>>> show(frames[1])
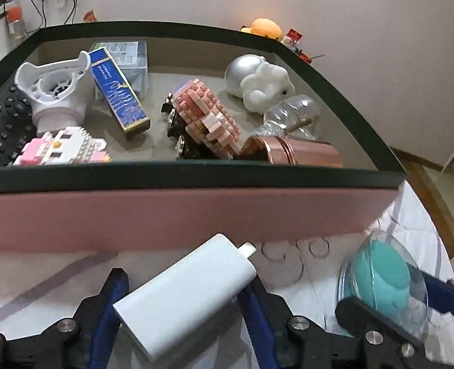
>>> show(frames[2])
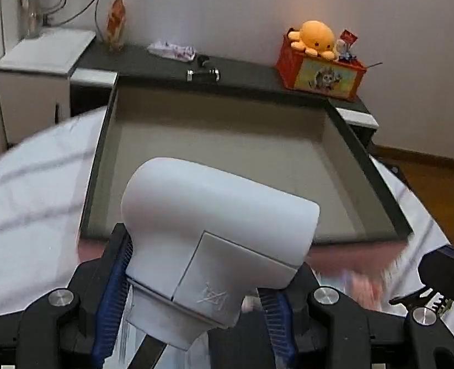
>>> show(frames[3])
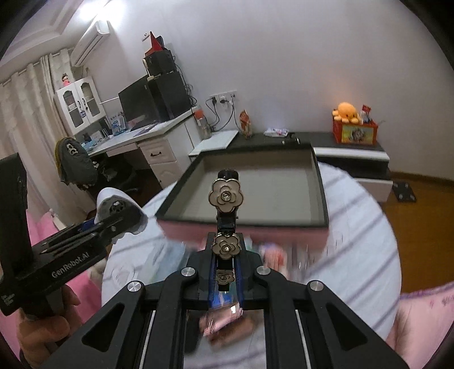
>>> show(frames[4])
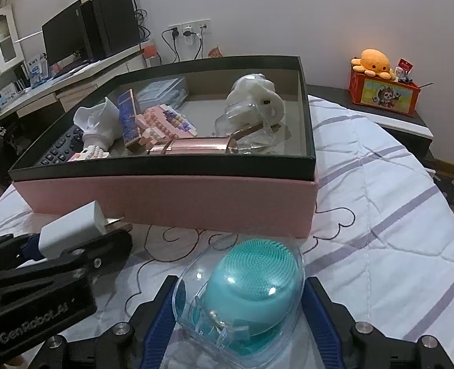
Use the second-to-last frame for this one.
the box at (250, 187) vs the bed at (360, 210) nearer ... the bed
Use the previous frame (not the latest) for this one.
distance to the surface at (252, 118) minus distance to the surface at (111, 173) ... -0.294 m
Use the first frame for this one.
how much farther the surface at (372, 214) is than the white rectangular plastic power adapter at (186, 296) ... 0.079 m
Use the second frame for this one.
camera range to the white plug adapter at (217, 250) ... 0.089 m
